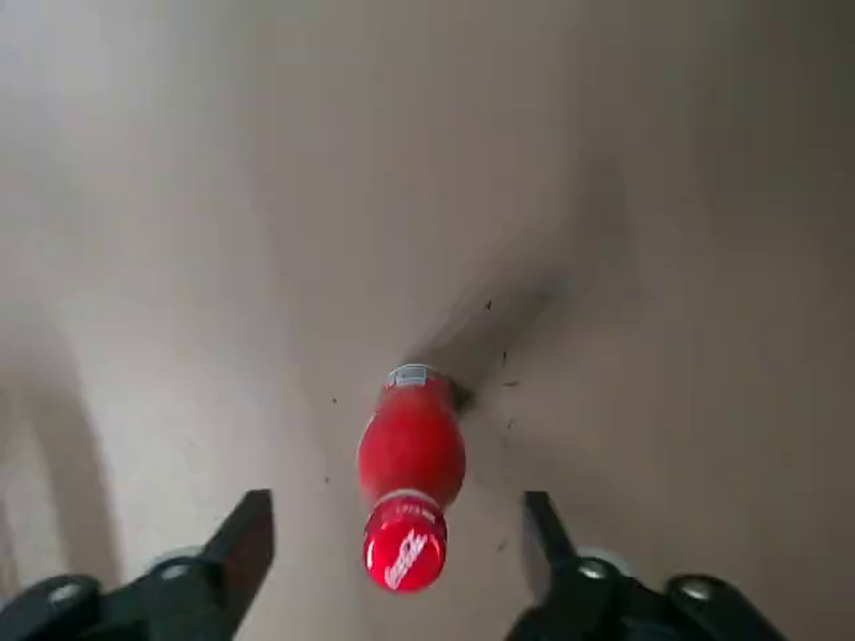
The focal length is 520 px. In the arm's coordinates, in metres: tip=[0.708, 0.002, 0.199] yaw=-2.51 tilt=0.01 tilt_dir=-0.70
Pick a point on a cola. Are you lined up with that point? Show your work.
Cola: pixel (410, 476)
Spot straight below the gripper: (411, 430)
Error right in the image ≈ 0.001 m
Error up in the image ≈ -0.011 m
Image right, in the arm's axes = (cos(yaw), sin(yaw)) = (cos(-2.51), sin(-2.51)) = (-0.807, -0.590)
Image up, in the arm's axes = (-sin(yaw), cos(yaw)) = (0.590, -0.807)
Move = error right * image right + error up * image up = 0.001 * (-0.807, -0.590) + (-0.011) * (0.590, -0.807) = (-0.007, 0.008) m
Goal = tip + move = (0.708, 0.002) + (-0.007, 0.008) = (0.701, 0.010) m
Length of the move = sqrt((-0.007)^2 + 0.008^2) = 0.011 m
Lined up (within 0.02 m)? 0.011 < 0.02, so yes
